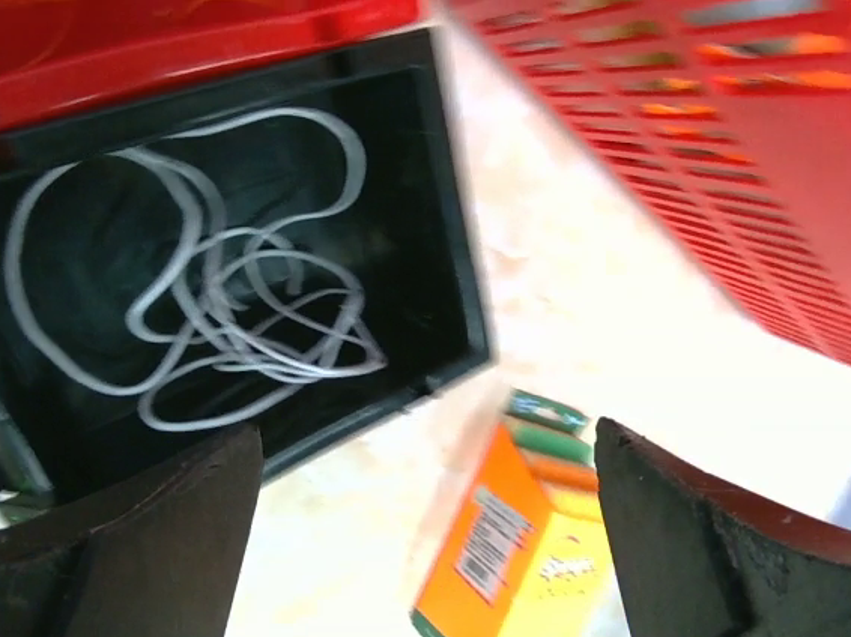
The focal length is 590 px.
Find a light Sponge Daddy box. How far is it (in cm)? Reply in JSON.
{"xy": [514, 585], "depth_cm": 30.8}
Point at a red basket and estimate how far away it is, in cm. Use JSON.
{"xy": [741, 114], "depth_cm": 19.9}
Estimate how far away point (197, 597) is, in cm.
10.8
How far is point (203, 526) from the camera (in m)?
0.11
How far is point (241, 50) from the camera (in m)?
0.15
